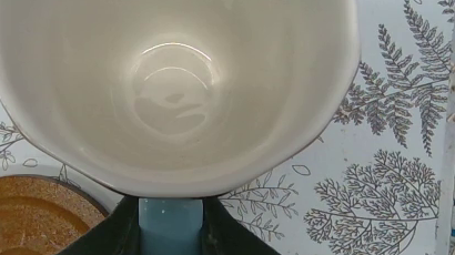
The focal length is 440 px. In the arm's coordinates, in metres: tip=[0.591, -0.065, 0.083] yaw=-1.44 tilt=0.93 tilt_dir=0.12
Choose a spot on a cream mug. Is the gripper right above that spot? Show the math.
Cream mug: at (171, 46)
Spot straight below the gripper: (171, 190)
Offset right in the image ≈ 0.000 m
Offset up in the image ≈ 0.047 m
Image right, in the arm's axes = (cos(yaw), sin(yaw)) = (cos(-1.44), sin(-1.44)) = (0.130, -0.991)
Image up, in the arm's axes = (-sin(yaw), cos(yaw)) = (0.991, 0.130)
Move = offset right × image right + offset up × image up = 0.000 × (0.130, -0.991) + 0.047 × (0.991, 0.130) = (0.047, 0.006) m
New position = tip + move = (0.591, -0.065) + (0.047, 0.006) = (0.638, -0.059) m
Length of the move = √(0.047² + 0.006²) = 0.047 m
Lined up (within 0.02 m)? 0.047 ≥ 0.02, so no
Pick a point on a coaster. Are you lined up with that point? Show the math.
Coaster: at (13, 218)
Spot straight below the gripper: (171, 190)
Offset right in the image ≈ -0.073 m
Offset up in the image ≈ -0.017 m
Image right, in the arm's axes = (cos(yaw), sin(yaw)) = (cos(-1.44), sin(-1.44)) = (0.130, -0.991)
Image up, in the arm's axes = (-sin(yaw), cos(yaw)) = (0.991, 0.130)
Move = offset right × image right + offset up × image up = -0.073 × (0.130, -0.991) + (-0.017) × (0.991, 0.130) = (-0.026, 0.070) m
New position = tip + move = (0.591, -0.065) + (-0.026, 0.070) = (0.565, 0.005) m
Length of the move = √((-0.026)² + 0.070²) = 0.075 m
Lined up (within 0.02 m)? 0.075 ≥ 0.02, so no
